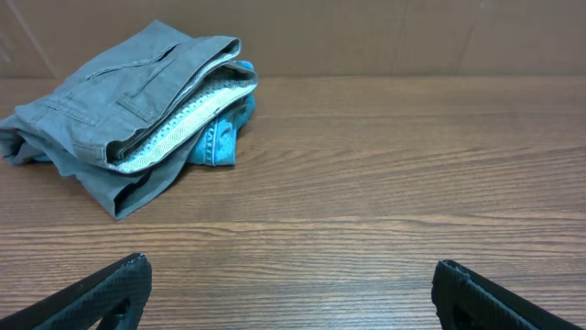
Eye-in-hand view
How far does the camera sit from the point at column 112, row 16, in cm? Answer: 51.8 centimetres
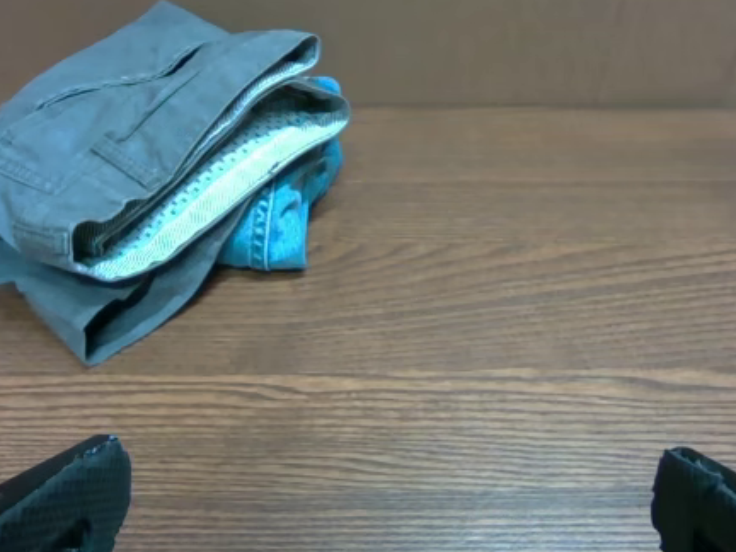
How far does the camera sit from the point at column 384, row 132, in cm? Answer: 55.9 centimetres
